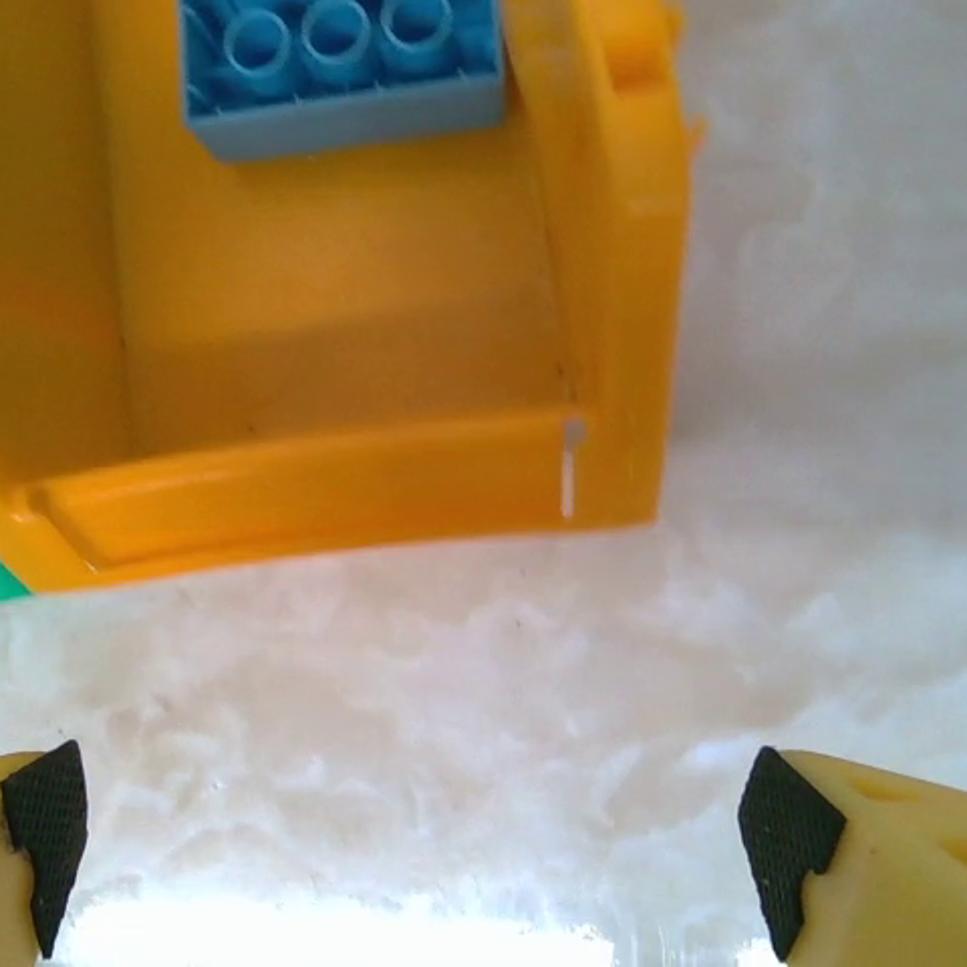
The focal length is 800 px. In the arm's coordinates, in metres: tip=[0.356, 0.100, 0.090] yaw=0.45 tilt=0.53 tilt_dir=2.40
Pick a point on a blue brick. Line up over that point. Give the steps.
Blue brick: pixel (339, 61)
Going straight down, the gripper lands at: (485, 668)
Offset right in the picture ~ -0.024 m
Offset up in the picture ~ 0.120 m
Picture right, in the arm's axes = (cos(yaw), sin(yaw)) = (cos(0.45), sin(0.45)) = (0.900, 0.435)
Picture up, in the arm's axes = (-sin(yaw), cos(yaw)) = (-0.435, 0.900)
Move = offset right * picture right + offset up * picture up = -0.024 * (0.900, 0.435) + 0.120 * (-0.435, 0.900) = (-0.074, 0.098) m
New position = tip + move = (0.356, 0.100) + (-0.074, 0.098) = (0.282, 0.198) m
Distance to move = sqrt((-0.074)**2 + 0.098**2) = 0.123 m
Lined up before the move (within 0.02 m)? 0.123 >= 0.02, so no
